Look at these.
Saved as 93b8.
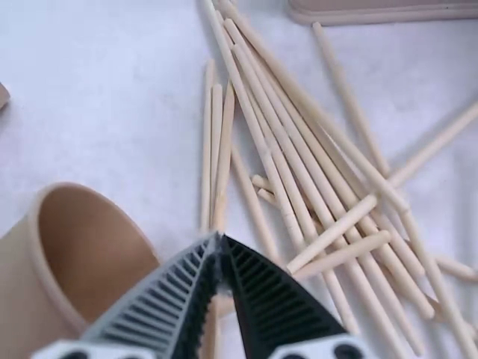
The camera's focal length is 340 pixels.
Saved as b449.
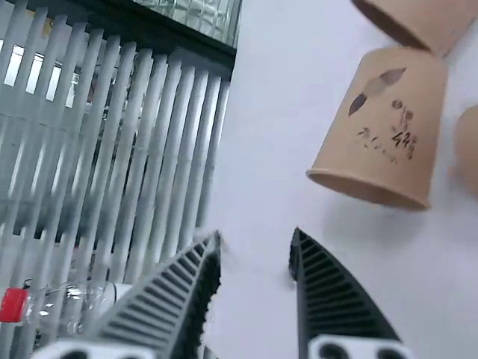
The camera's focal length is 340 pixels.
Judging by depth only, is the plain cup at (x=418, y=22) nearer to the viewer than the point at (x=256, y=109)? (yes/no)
yes
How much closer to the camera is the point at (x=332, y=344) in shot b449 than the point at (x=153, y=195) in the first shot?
10.4 centimetres
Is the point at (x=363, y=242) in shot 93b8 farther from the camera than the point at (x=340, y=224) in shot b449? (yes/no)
no
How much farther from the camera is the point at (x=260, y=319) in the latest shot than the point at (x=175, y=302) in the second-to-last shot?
23.2 centimetres
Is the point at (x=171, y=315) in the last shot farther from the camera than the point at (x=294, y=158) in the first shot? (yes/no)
no
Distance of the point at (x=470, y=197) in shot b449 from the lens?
about 18.9 centimetres
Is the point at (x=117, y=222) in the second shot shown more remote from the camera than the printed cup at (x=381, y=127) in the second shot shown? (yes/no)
yes
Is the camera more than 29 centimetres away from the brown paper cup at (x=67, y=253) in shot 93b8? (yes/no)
no
